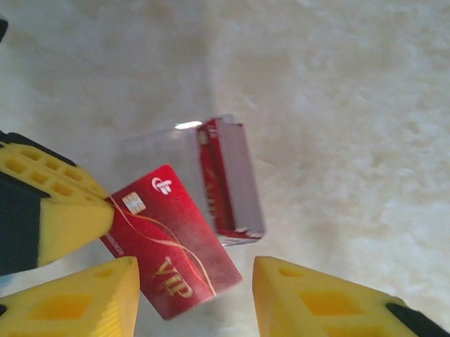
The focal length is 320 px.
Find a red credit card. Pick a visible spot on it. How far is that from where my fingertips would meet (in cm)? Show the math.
Where the fingertips would meet: at (196, 272), depth ~ 9.3 cm
Red credit card: at (161, 227), depth ~ 16.9 cm
Ahead = object depth - fingertip depth = 16.9 - 9.3 = 7.6 cm
Right of the fingertips ~ -1.9 cm
Down from the fingertips ~ 0.5 cm
Distance = sqrt(ahead**2 + right**2 + down**2) = sqrt(7.6**2 + (-1.9)**2 + 0.5**2) = 7.8 cm
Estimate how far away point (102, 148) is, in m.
0.324
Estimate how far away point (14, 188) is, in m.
0.133
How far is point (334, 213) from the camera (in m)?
0.299
